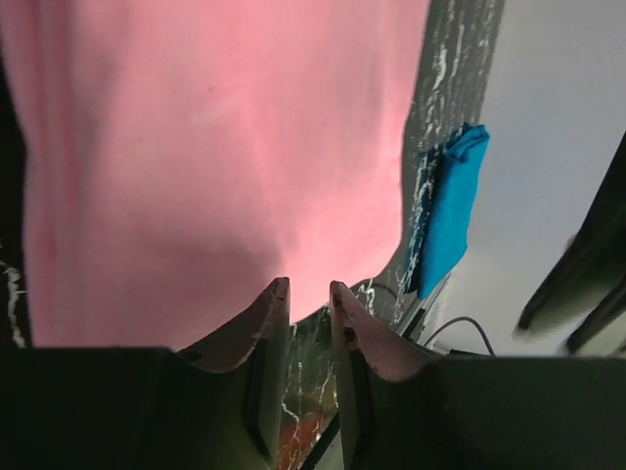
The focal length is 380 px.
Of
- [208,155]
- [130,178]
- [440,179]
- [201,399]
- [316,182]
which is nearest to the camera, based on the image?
[201,399]

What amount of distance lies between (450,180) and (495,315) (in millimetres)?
463

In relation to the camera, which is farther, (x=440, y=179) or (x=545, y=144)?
(x=545, y=144)

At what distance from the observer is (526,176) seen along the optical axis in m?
0.67

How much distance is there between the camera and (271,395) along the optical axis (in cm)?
9.6

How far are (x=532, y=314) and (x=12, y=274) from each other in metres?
0.18

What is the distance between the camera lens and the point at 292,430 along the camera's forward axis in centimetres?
33.9

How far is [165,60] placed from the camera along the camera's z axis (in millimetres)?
116

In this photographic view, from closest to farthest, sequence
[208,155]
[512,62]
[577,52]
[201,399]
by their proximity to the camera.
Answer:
[201,399] < [208,155] < [577,52] < [512,62]

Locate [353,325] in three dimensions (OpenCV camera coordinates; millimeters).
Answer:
(10, 22, 96)

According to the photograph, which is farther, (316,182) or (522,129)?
(522,129)

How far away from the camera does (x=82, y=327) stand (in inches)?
5.39

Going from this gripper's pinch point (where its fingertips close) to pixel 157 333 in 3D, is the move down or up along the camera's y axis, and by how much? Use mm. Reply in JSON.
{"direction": "down", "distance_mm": 20}

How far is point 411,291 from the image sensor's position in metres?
0.58

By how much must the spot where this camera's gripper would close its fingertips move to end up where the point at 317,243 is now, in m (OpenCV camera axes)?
(0.004, -0.016, 0.092)

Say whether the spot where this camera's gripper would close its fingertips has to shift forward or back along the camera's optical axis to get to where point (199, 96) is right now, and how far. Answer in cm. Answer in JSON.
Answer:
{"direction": "back", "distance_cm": 2.0}

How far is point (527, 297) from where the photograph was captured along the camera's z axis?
30.34 inches

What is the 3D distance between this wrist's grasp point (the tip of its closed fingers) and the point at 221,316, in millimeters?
62

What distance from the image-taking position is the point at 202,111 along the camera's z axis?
0.438 feet

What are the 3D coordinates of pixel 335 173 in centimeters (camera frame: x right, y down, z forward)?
(1.2, -3.9, 23.1)

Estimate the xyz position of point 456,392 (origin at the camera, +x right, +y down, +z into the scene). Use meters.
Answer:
(0.012, 0.013, 0.032)

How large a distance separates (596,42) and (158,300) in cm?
68.5

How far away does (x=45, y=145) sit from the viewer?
10.8cm

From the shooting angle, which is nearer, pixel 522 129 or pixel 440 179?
pixel 440 179

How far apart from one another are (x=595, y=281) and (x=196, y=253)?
163mm

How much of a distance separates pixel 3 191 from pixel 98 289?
4.5 centimetres

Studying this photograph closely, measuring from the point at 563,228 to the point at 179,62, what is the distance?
744 mm
